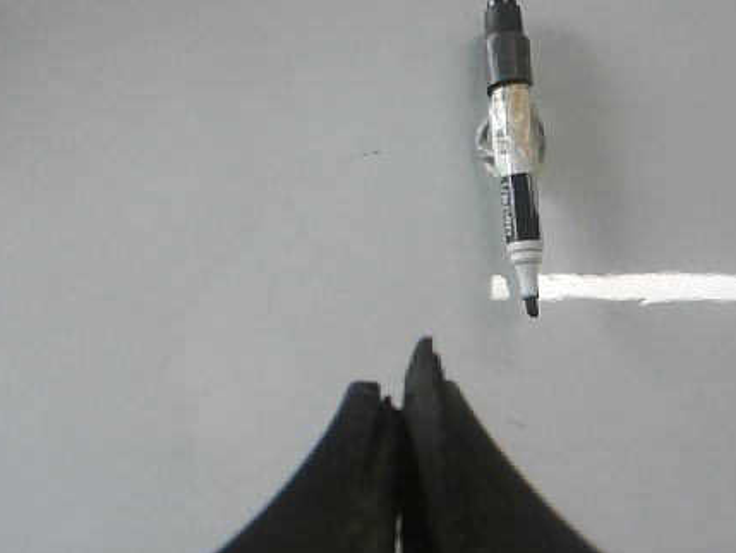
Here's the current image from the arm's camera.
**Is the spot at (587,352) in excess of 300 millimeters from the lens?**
Yep.

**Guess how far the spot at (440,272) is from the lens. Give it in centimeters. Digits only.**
36.3

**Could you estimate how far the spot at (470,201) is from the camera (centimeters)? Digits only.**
36.5

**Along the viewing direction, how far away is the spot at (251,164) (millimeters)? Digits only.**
375

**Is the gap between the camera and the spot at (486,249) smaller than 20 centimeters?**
Nope.

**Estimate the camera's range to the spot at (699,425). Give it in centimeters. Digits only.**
34.7

